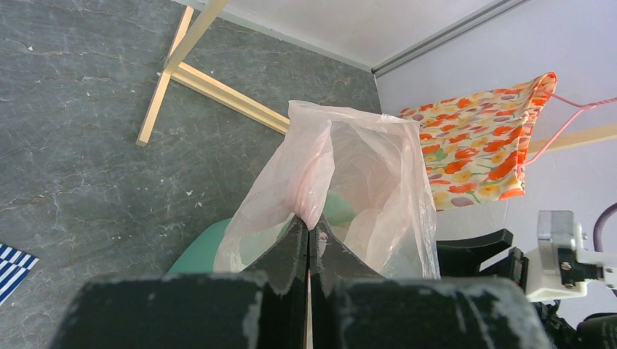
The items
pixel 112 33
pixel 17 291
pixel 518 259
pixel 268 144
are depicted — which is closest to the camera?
pixel 518 259

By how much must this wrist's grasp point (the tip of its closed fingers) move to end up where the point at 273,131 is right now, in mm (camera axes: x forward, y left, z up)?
(505, 80, 111)

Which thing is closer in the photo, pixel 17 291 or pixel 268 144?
pixel 17 291

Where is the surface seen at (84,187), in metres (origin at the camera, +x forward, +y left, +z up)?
(0.416, 0.307, -0.016)

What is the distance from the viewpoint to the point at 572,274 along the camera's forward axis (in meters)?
0.235

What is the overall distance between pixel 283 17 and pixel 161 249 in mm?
538

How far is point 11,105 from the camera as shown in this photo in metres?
0.384

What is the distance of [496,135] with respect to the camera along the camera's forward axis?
51.7 centimetres

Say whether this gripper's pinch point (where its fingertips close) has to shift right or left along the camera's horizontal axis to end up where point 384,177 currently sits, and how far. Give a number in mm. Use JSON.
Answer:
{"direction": "right", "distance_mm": 43}

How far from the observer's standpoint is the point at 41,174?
15.36 inches

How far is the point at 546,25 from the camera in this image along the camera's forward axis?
27.13 inches

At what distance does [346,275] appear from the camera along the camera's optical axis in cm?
7.5

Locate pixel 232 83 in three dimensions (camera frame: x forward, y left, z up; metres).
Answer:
(0.609, 0.157, 0.179)

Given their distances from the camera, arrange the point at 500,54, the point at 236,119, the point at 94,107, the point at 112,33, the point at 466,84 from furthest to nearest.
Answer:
1. the point at 466,84
2. the point at 500,54
3. the point at 236,119
4. the point at 112,33
5. the point at 94,107

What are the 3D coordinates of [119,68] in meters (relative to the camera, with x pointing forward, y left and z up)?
(0.476, 0.296, 0.163)

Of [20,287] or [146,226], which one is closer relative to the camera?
[20,287]

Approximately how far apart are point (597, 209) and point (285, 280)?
801 mm

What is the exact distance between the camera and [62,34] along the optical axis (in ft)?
1.428

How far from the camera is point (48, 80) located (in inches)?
16.29

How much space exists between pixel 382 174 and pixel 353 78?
0.761 meters

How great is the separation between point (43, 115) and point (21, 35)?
0.354 feet

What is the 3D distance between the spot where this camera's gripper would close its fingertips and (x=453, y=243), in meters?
0.244

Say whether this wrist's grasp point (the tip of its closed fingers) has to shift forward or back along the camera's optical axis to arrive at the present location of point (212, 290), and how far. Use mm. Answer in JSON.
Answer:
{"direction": "back", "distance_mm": 117}

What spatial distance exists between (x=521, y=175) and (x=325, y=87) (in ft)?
1.644

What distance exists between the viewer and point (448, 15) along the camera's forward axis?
2.547 feet

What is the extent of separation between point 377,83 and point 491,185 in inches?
25.42

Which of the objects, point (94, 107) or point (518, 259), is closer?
point (518, 259)
